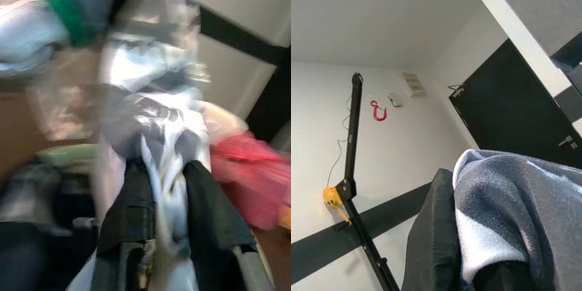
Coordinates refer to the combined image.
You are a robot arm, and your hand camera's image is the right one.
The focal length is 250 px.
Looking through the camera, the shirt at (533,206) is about 6.5 cm away.
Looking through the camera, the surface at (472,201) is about 6.8 cm away.
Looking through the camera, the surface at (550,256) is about 6.0 cm away.
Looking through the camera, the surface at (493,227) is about 6.4 cm away.
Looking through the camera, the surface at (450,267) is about 6.2 cm away.
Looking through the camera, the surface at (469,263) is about 6.0 cm away.
